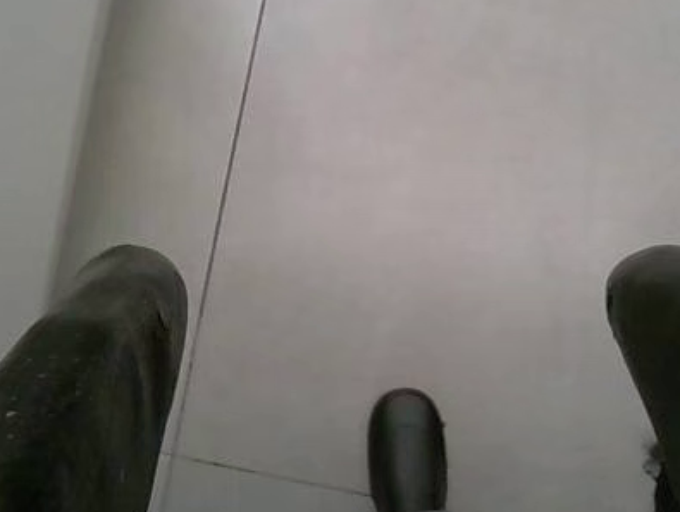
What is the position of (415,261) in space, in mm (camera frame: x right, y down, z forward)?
(71, 4, 657)

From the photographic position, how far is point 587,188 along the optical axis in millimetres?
651

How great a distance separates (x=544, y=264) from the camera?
2.142ft

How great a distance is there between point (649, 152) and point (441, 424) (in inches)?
12.58

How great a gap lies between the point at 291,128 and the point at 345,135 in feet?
0.166

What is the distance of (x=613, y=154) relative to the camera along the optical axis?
0.649 m

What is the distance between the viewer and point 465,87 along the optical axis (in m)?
0.652

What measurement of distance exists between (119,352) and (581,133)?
0.639 metres

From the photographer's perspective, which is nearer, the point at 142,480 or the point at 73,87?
the point at 142,480

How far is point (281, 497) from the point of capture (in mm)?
666

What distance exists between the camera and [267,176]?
66.1cm

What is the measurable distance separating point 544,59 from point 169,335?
628 millimetres

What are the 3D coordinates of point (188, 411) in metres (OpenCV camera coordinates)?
(-0.142, 0.145, 0.668)

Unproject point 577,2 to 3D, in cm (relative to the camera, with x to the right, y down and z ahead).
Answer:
(22.4, -23.9, 64.8)

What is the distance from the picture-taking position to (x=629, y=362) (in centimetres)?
10.4

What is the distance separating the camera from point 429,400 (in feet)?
2.100

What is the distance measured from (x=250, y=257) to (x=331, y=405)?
158mm

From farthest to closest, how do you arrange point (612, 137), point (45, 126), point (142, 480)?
point (612, 137) > point (45, 126) > point (142, 480)

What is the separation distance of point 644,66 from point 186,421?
0.546m

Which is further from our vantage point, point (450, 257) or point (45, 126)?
point (450, 257)

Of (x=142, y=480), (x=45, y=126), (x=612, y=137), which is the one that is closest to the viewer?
(x=142, y=480)

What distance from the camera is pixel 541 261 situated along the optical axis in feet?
2.142
